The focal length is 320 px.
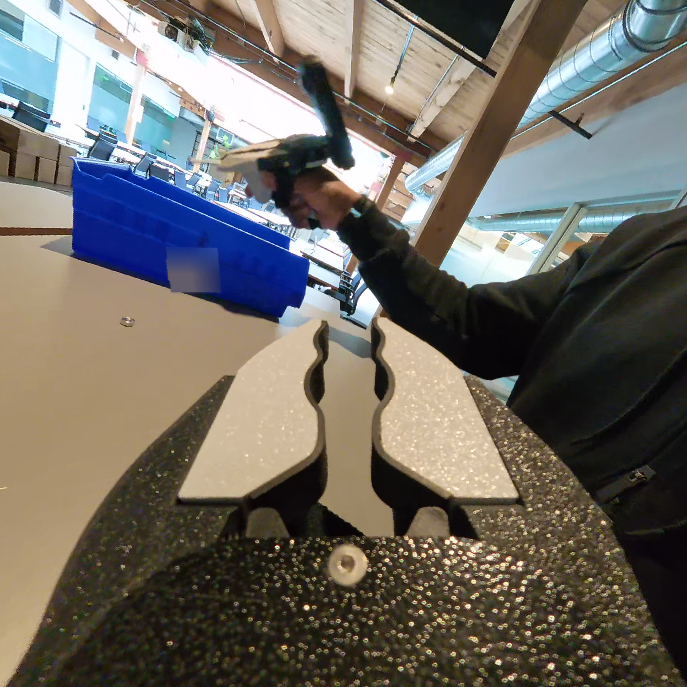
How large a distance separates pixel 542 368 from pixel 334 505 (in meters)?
0.31

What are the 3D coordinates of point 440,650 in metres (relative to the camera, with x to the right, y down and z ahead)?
(0.013, 0.040, 0.041)

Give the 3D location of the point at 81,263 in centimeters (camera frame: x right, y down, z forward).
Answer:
(-30.2, -9.2, 37.6)

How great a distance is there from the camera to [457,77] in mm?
3324

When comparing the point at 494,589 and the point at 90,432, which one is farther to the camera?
the point at 90,432

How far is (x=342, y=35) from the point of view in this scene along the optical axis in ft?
13.51

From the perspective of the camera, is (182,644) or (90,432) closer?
(182,644)

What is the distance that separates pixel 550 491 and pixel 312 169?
46.6 cm

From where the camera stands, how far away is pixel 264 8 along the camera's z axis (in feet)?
13.42

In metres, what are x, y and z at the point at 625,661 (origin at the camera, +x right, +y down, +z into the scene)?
(0.038, 0.043, 0.041)

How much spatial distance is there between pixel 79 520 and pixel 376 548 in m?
0.16

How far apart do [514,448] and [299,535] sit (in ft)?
0.49

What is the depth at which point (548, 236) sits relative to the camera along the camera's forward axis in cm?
313.0

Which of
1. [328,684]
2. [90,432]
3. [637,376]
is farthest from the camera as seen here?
[637,376]

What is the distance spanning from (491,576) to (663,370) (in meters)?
0.30

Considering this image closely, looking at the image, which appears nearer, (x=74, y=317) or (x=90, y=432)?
(x=90, y=432)

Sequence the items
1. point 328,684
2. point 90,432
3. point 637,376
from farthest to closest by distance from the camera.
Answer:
point 637,376, point 90,432, point 328,684

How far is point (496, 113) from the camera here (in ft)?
4.96

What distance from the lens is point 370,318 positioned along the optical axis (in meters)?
4.59

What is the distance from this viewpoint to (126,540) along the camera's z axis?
0.06m

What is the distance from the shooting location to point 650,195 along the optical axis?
79.92 inches

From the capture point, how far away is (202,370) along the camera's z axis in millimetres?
287

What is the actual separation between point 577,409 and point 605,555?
307 millimetres
